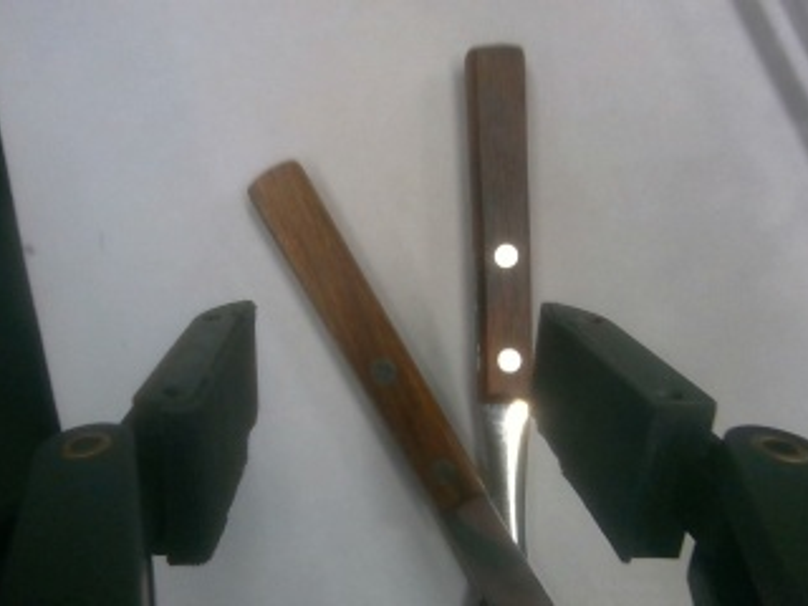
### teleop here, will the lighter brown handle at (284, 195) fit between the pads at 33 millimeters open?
yes

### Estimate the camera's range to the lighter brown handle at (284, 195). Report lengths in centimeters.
14.4 centimeters

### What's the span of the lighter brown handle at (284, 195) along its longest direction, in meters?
0.097 meters

